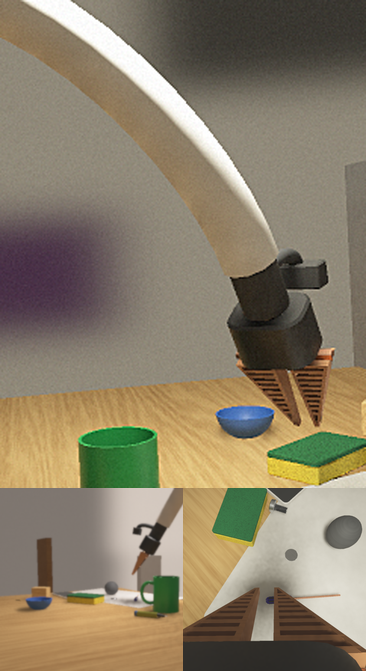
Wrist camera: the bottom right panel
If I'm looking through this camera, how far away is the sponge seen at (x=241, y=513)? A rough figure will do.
22cm
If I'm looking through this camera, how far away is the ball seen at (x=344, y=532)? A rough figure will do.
19cm
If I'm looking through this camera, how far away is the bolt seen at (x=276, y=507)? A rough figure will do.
23cm
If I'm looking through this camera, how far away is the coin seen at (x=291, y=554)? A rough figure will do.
23cm
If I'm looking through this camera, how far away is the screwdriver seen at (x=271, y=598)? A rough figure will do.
21cm
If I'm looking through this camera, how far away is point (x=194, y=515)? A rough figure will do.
24cm
